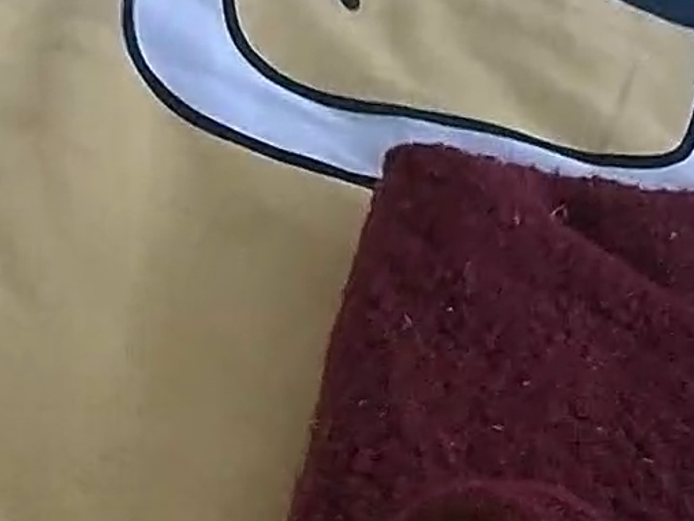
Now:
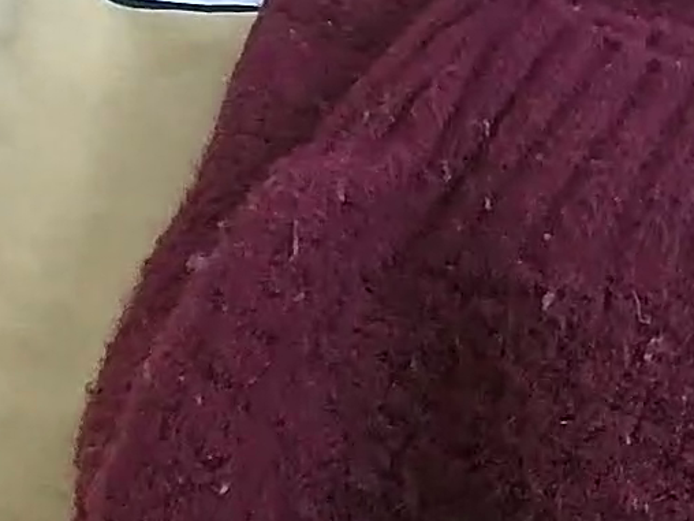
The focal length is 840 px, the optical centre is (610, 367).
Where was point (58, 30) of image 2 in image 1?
[94, 128]
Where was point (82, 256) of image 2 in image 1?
[138, 519]
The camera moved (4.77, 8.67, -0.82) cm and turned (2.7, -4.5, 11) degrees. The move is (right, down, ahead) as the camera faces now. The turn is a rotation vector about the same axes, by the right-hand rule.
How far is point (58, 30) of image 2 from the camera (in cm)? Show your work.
In image 1: (94, 128)
Lens distortion: too large to triangulate
Depth by eye ≈ 23.3 cm
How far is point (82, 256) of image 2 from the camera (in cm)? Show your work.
In image 1: (138, 519)
Lens distortion: too large to triangulate
Depth by eye ≈ 17.6 cm
